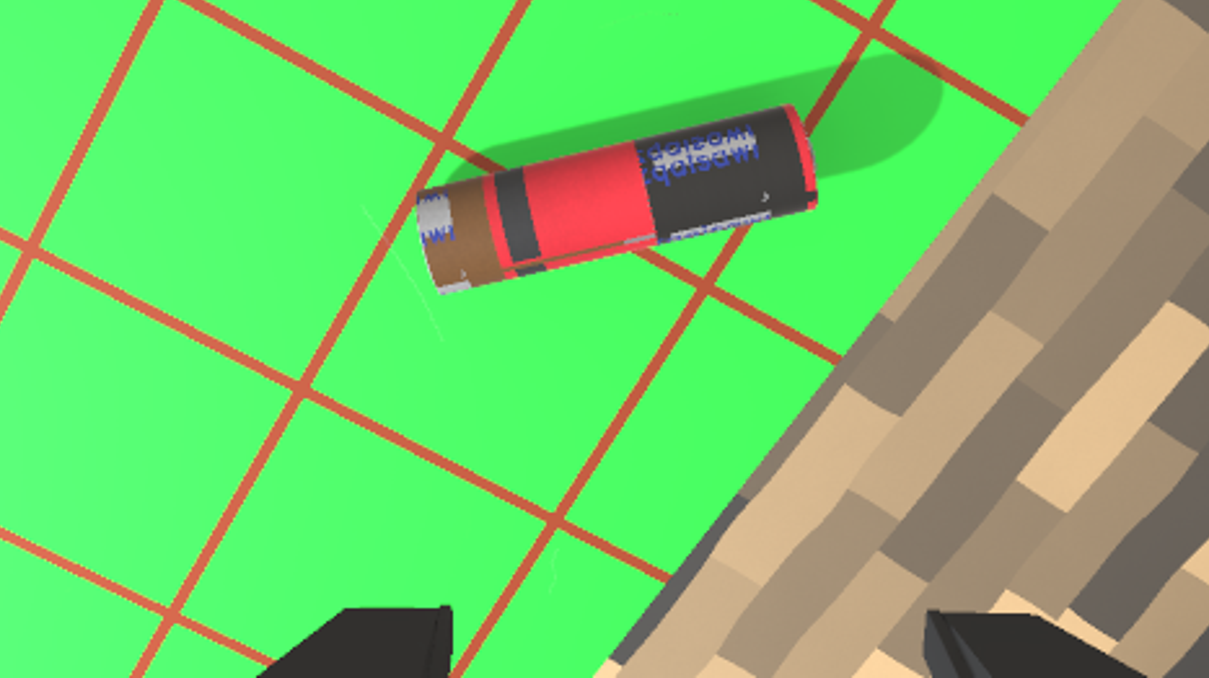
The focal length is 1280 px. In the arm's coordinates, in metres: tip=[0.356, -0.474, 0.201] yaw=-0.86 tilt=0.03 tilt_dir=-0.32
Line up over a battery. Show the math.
Battery: at (617, 200)
Where the gripper would land: (607, 222)
Gap right in the picture ~ 0.001 m
Gap up in the picture ~ 0.004 m
Picture right, in the arm's axes = (cos(yaw), sin(yaw)) = (cos(-0.86), sin(-0.86)) = (0.652, -0.758)
Picture up, in the arm's axes = (-sin(yaw), cos(yaw)) = (0.758, 0.652)
Move = gap right * picture right + gap up * picture up = 0.001 * (0.652, -0.758) + 0.004 * (0.758, 0.652) = (0.004, 0.002) m
Target = tip + move = (0.356, -0.474) + (0.004, 0.002) = (0.360, -0.472) m
Distance to move = sqrt(0.004**2 + 0.002**2) = 0.004 m
Lined up before moving (within 0.02 m)? 0.004 < 0.02, so yes
